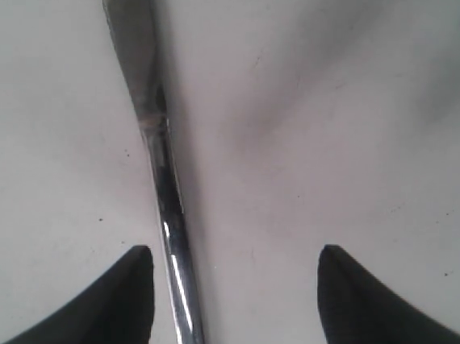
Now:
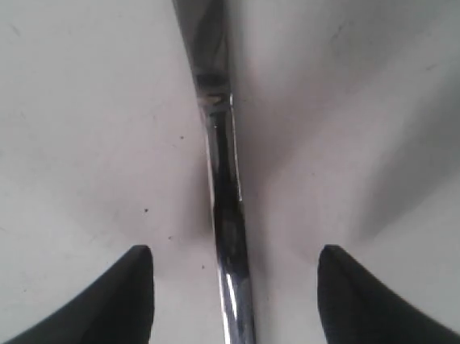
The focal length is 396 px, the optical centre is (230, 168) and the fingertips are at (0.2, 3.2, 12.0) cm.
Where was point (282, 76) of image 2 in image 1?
[212, 99]
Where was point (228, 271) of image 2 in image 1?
[176, 269]
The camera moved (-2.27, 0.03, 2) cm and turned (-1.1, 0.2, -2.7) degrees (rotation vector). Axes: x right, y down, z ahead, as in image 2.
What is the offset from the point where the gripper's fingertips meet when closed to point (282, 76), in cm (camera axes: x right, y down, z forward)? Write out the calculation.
In image 1: (212, 99)
Lens distortion: small
With the camera's turn undone = (212, 99) rotated by (1.1, -0.2, 2.7) degrees = (214, 90)
Shift in x = 214 - 282 = -68 px
Pixels from centre = 214 - 230 = -16 px
Depth = (focal length × move right - pixels from centre × move ahead) / shift = (396 × (-2.27) - (-16) × 2) / (-68) = (-898.92 - (-32)) / (-68) = -866.92 / (-68) = 12.7 cm
Right of the camera = (x - centre x) × depth / focal length = (282 - 230) × 12.7 / 396 = 1.7 cm
Down from the camera = (y - centre y) × depth / focal length = (76 - 168) × 12.7 / 396 = -3.0 cm
From the fingertips = (right, down, depth) - fingertips = (1.7, -3.0, 12.7) - (0.2, 3.2, 12.0) = (1.5, -6.2, 0.7) cm
Between the fingers? no
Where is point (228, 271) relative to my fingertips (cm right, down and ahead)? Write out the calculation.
In image 1: (176, 269)
Lens distortion: small
With the camera's turn undone = (176, 269) rotated by (1.1, -0.2, 2.7) degrees = (170, 258)
Shift in x = 170 - 228 = -58 px
Pixels from centre = 170 - 230 = -60 px
Depth = (focal length × move right - pixels from centre × move ahead) / shift = (396 × (-2.27) - (-60) × 2) / (-58) = (-898.92 - (-120)) / (-58) = -778.92 / (-58) = 13.4 cm
Right of the camera = (x - centre x) × depth / focal length = (228 - 230) × 13.4 / 396 = -0.1 cm
Down from the camera = (y - centre y) × depth / focal length = (271 - 168) × 13.4 / 396 = 3.5 cm
From the fingertips = (right, down, depth) - fingertips = (-0.1, 3.5, 13.4) - (0.2, 3.2, 12.0) = (-0.3, 0.3, 1.4) cm
Between the fingers? maybe
